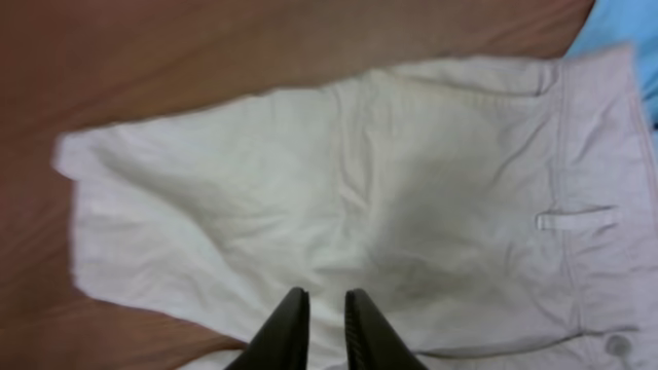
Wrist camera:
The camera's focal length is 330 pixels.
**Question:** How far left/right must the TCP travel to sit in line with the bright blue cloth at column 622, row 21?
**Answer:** Right: 9.1 in

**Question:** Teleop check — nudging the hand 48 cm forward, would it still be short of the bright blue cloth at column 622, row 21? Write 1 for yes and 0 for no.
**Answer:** 0

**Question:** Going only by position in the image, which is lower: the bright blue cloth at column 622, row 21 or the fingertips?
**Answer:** The fingertips

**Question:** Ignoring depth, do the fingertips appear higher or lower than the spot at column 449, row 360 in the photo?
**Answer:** Higher

